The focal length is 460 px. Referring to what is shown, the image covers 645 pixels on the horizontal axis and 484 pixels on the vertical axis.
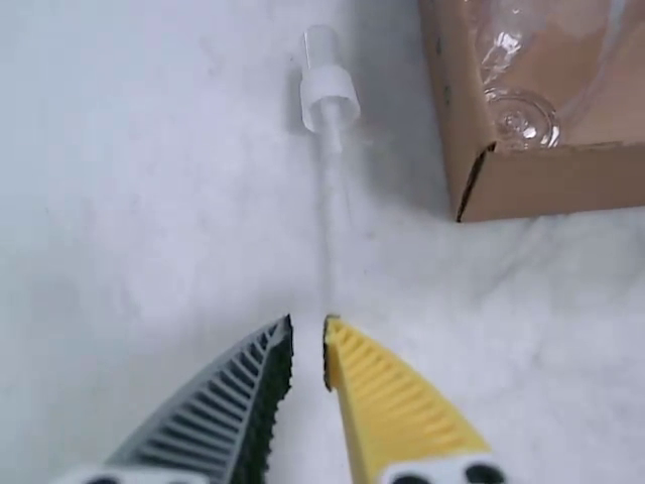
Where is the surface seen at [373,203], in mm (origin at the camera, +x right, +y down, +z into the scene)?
(23, -13, 179)

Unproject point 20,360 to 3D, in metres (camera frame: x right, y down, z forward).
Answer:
(-0.109, 0.046, 0.171)

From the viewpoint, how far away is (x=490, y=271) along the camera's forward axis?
0.557ft

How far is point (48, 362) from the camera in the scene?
169mm

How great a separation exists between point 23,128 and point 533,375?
228mm

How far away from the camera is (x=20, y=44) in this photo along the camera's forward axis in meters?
0.217

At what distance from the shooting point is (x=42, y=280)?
0.584ft

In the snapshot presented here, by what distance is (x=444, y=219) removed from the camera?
0.175m

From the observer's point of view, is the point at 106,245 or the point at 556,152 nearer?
the point at 556,152

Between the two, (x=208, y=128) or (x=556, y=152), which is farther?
(x=208, y=128)

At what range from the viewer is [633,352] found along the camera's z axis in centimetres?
15.6

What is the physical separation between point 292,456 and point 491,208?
0.362 feet

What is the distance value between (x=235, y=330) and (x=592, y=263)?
134 millimetres

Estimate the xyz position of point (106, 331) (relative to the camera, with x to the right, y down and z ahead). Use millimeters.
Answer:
(-77, 35, 170)

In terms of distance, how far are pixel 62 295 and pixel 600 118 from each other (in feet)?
0.713

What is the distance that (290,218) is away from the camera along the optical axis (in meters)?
0.180

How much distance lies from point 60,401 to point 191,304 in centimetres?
5.6

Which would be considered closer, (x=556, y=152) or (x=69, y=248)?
(x=556, y=152)

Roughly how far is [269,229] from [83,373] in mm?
85

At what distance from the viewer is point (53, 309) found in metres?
0.174

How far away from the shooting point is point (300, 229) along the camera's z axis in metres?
0.178
